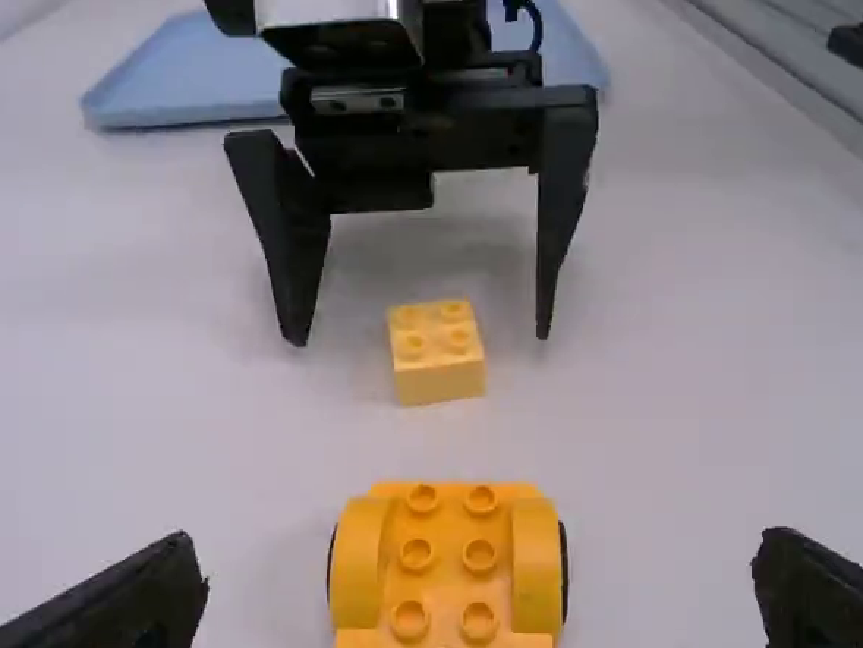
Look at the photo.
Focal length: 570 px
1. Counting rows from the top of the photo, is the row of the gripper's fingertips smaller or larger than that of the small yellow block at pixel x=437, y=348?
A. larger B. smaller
A. larger
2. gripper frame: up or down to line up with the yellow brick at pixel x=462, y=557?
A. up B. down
B. down
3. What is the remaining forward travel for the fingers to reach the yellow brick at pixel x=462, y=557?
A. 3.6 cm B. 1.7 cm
A. 3.6 cm
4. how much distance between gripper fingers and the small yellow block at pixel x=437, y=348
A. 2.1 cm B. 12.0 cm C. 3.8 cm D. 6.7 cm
B. 12.0 cm
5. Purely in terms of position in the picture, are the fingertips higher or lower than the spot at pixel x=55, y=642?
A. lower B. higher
B. higher
